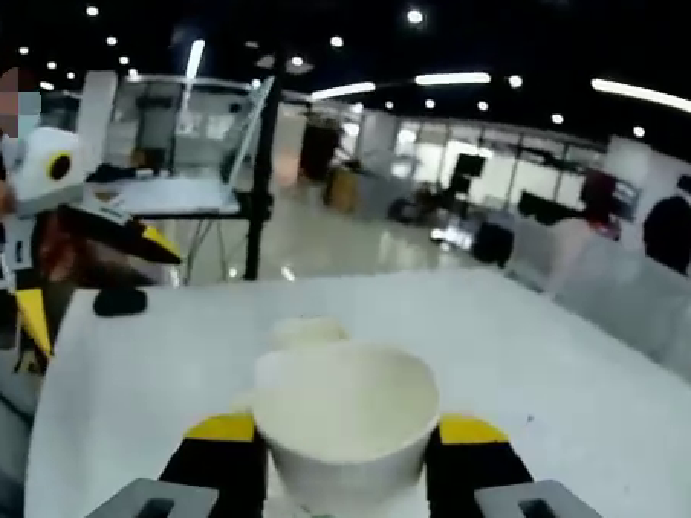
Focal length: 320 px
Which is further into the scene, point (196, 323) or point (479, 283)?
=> point (479, 283)
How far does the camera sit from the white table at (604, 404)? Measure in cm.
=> 39
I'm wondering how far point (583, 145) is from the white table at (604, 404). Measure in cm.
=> 530
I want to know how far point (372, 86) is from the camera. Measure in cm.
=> 501
